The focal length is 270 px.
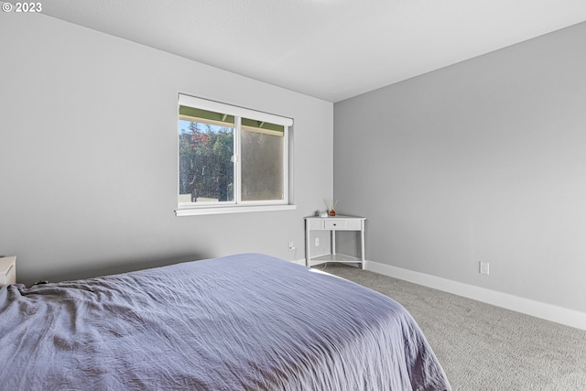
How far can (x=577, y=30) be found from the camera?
2199mm

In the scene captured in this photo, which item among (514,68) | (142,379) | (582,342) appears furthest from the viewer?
(514,68)

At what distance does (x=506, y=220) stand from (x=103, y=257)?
3.69 meters

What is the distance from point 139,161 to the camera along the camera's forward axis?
2.49m

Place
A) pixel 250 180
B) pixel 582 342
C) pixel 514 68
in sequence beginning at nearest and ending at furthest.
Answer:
pixel 582 342, pixel 514 68, pixel 250 180

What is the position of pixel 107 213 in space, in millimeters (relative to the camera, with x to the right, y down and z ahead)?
(-1598, 158, 2326)

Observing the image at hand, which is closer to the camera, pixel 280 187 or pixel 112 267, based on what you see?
pixel 112 267

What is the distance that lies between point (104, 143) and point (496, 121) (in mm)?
3616

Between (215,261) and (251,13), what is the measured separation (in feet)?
6.19

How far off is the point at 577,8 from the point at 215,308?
127 inches

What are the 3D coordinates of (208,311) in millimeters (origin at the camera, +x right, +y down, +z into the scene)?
(-385, 529, 1227)

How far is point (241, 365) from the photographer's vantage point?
86cm

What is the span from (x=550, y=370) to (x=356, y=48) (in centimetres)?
282

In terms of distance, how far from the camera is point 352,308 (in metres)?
1.24

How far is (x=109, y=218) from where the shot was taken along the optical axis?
2336 millimetres

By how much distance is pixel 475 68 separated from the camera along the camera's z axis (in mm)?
2742

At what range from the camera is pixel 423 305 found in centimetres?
262

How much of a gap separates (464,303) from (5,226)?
12.9 feet

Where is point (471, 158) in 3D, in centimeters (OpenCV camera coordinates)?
(184, -38, 279)

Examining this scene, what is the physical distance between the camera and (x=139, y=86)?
248 cm

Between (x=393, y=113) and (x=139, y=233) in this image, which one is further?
(x=393, y=113)

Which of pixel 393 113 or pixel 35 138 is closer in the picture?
pixel 35 138

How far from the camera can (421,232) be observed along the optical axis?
10.5 ft
